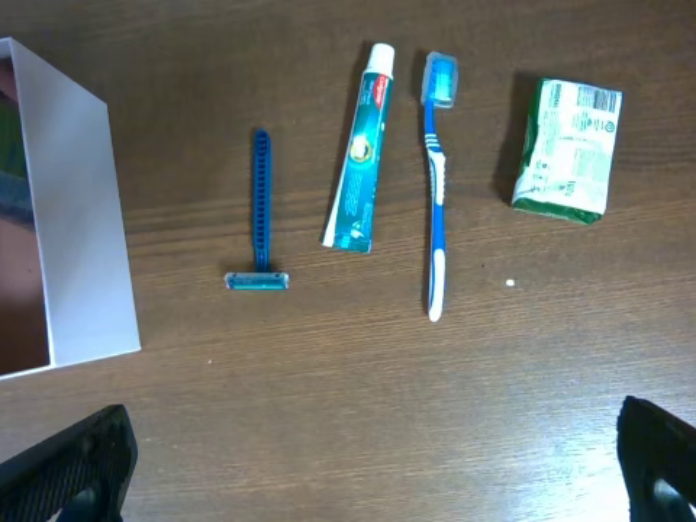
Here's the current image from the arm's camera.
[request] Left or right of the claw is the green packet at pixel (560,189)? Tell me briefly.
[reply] right
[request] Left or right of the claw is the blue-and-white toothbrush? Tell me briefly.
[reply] right
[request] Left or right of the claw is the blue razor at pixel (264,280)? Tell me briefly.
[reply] left
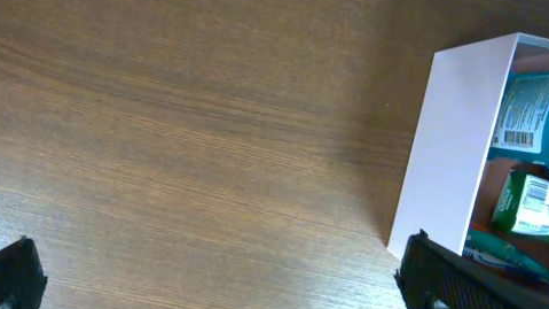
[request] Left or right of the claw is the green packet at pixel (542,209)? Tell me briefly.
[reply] right
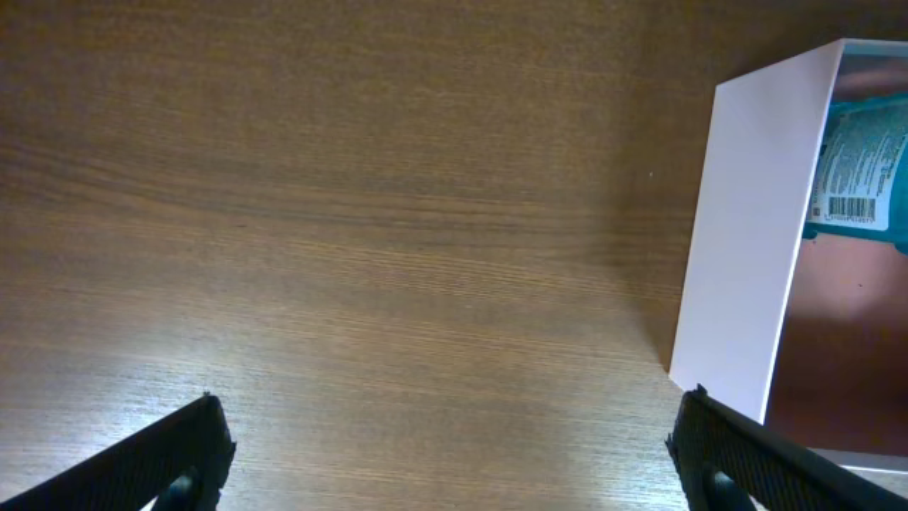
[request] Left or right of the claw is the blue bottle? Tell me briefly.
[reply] right
